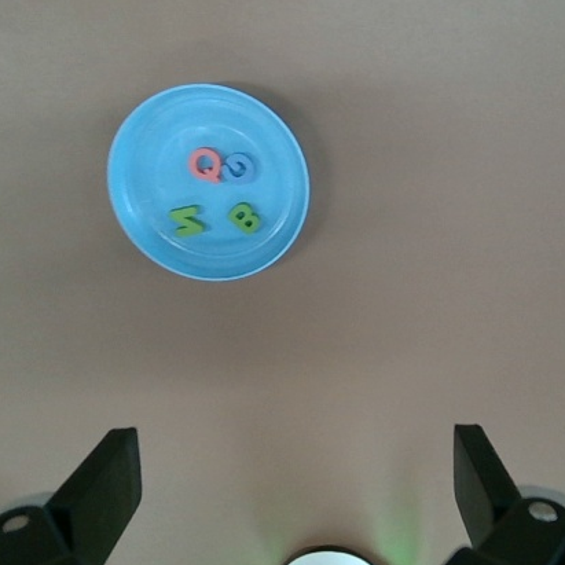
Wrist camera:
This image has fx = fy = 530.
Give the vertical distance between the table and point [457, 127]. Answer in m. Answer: 0.000 metres
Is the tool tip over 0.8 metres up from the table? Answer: no
